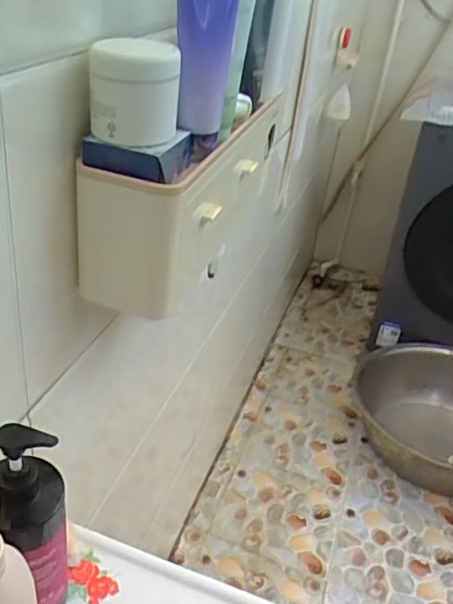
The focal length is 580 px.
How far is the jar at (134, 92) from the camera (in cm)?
46.1
